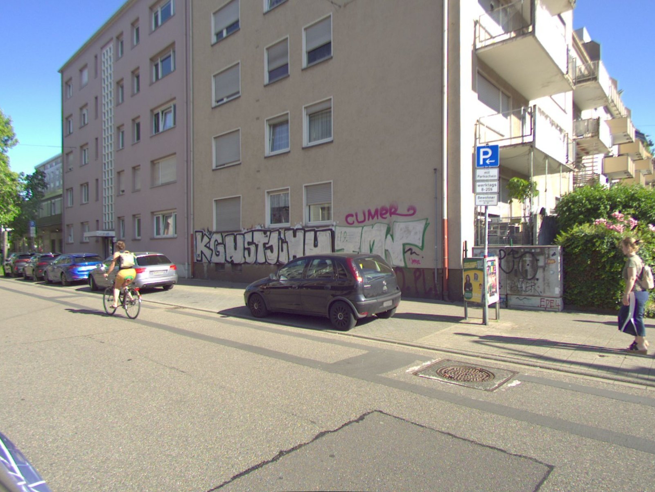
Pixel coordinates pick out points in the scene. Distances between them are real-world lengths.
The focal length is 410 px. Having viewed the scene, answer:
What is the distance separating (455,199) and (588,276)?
353cm

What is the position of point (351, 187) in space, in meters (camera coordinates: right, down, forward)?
(0.76, -1.83, 13.08)

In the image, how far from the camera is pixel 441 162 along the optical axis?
11.0 m

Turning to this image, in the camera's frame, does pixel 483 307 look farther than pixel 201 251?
No

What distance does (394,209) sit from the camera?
12.0 metres

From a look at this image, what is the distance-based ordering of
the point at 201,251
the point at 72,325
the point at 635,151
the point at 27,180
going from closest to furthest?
the point at 72,325
the point at 201,251
the point at 27,180
the point at 635,151

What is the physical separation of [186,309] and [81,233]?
951 inches

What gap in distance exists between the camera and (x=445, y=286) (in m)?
10.9

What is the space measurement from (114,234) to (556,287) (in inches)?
988

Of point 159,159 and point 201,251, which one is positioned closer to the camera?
point 201,251

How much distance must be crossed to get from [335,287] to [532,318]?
4012mm

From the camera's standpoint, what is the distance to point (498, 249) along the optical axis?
967 cm

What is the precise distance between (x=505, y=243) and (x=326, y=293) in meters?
5.78

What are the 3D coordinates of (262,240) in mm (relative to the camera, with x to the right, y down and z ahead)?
(-2543, -214, 16036)

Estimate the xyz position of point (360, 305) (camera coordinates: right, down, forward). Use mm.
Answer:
(594, 1045, 7417)

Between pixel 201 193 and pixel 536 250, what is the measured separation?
14733 millimetres

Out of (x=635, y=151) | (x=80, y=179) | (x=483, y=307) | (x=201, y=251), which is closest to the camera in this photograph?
(x=483, y=307)

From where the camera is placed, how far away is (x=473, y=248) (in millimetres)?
10962

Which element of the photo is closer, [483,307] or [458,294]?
[483,307]

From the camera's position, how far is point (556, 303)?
29.2ft

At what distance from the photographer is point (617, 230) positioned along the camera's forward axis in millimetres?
8382

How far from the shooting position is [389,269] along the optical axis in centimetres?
826

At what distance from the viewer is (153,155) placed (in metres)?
22.3
